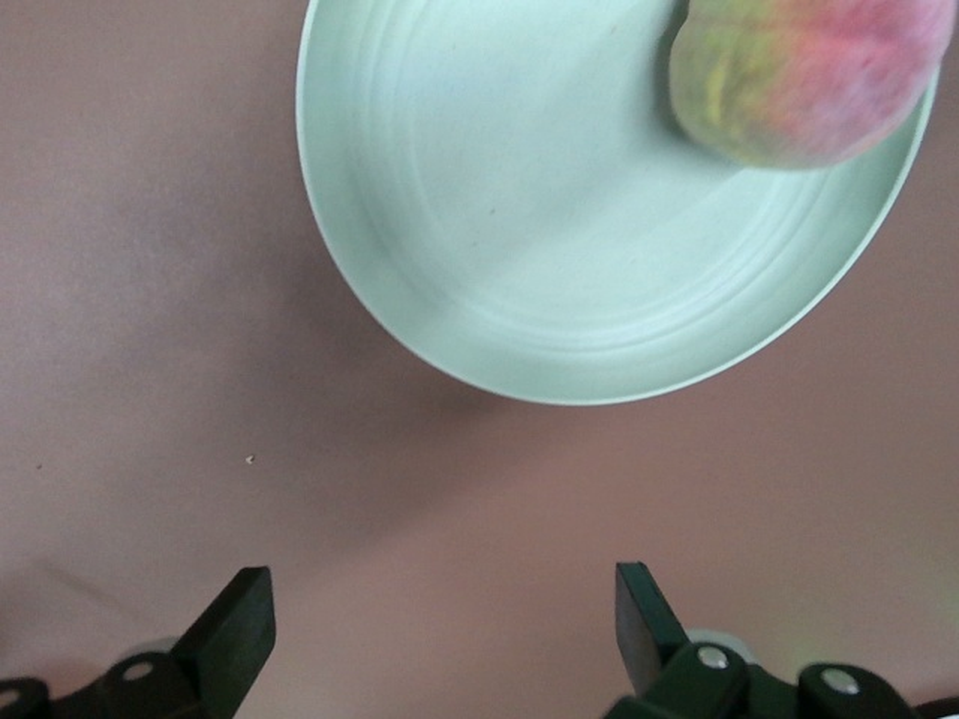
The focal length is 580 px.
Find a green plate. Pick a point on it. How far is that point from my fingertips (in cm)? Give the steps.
Where the fingertips would meet: at (444, 572), depth ≈ 16.4 cm
Green plate: at (496, 225), depth ≈ 24.6 cm
Forward = object depth - fingertip depth = 24.6 - 16.4 = 8.2 cm
Right of the fingertips ≈ 1.7 cm
Down from the fingertips ≈ -11.8 cm
Distance = sqrt(forward^2 + right^2 + down^2) = sqrt(8.2^2 + 1.7^2 + (-11.8)^2) = 14.5 cm
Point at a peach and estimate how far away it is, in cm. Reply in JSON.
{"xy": [802, 74], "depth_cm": 16.1}
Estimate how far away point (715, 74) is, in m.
0.18
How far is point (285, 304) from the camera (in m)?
0.27
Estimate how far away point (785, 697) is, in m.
0.10
